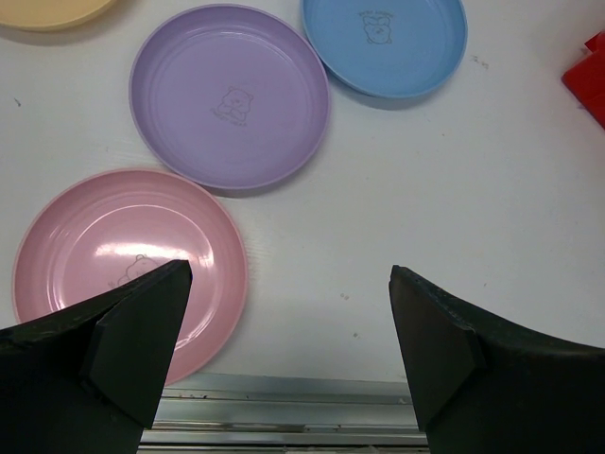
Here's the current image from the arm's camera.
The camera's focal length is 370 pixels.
The picture puts the spot at pixel x=234, y=340 at a depth of 358 millimetres.
Looking through the camera, the spot at pixel x=441, y=137 is about 431 millimetres away.
The distance separating the spot at pixel x=441, y=137 and the spot at pixel x=78, y=261 is roughly 403 millimetres.
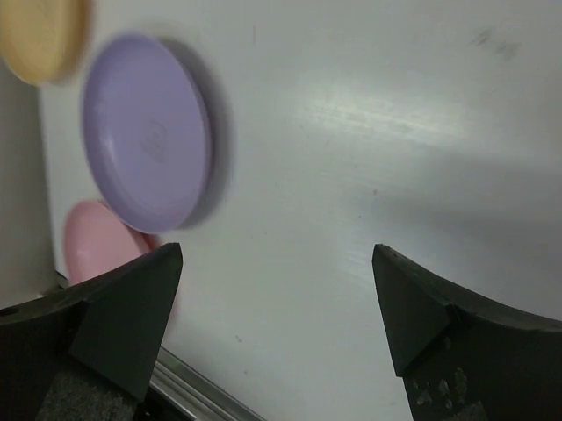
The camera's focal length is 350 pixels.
The picture puts the spot at pixel x=277, y=265 at a depth of 314 millimetres.
Looking through the camera, the spot at pixel x=438, y=203 is about 231 millimetres away.
The distance separating the spot at pixel x=301, y=111 and the spot at pixel x=438, y=203 is roughly 123 millimetres.
